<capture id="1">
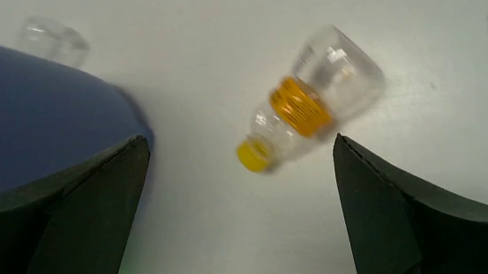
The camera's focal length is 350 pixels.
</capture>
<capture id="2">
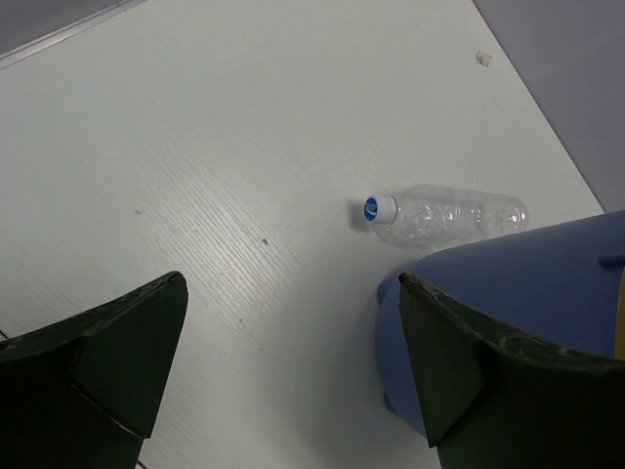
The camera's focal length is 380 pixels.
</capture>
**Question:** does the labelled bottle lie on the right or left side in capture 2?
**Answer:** right

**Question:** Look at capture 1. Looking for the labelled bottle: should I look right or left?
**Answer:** right

